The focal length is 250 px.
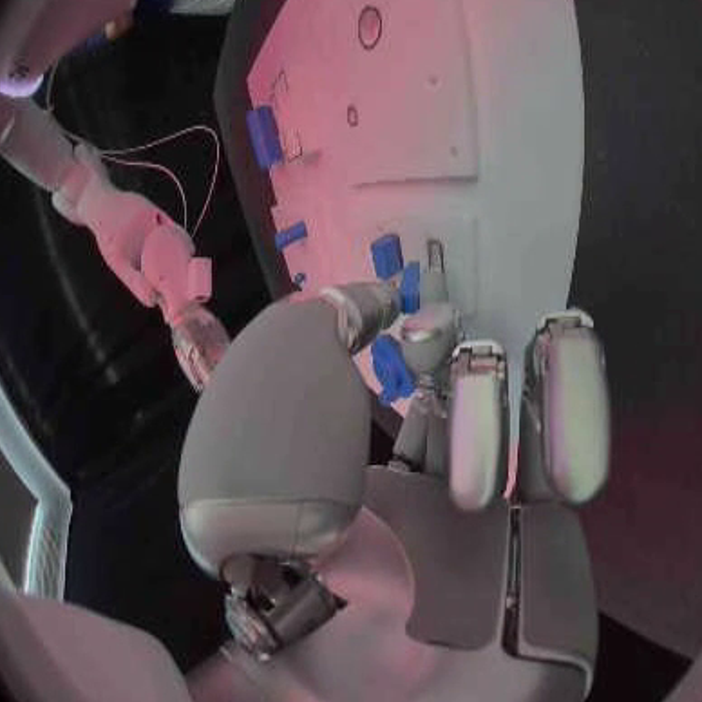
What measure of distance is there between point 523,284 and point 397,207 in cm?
9.2

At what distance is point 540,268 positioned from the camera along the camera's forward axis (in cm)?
9.3

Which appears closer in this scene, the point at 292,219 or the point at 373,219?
the point at 373,219

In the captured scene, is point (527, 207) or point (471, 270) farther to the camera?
point (471, 270)

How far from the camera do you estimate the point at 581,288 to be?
0.078m

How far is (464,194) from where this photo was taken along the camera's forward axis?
0.109 m

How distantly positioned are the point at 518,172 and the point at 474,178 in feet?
0.077

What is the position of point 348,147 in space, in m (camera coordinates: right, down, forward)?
(-0.005, -0.121, 0.157)

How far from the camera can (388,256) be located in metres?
0.156

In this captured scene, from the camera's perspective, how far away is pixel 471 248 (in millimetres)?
116

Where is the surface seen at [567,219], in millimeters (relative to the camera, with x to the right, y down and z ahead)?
(92, -44, 72)

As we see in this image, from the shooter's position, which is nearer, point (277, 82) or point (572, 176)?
point (572, 176)

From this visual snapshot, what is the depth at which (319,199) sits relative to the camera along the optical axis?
0.760ft

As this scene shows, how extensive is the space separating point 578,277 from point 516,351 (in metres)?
0.055

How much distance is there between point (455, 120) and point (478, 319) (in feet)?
0.312

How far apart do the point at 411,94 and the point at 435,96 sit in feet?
0.050

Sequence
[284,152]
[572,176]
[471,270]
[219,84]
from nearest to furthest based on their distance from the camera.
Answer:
1. [572,176]
2. [471,270]
3. [284,152]
4. [219,84]

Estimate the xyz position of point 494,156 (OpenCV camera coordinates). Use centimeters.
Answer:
(6.6, -7.3, 8.6)

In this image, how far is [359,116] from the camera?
0.132 m

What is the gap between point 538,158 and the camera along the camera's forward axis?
0.230ft

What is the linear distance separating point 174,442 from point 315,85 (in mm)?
1284

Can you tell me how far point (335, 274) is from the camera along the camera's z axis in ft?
0.886

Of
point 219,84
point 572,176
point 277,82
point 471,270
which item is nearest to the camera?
point 572,176
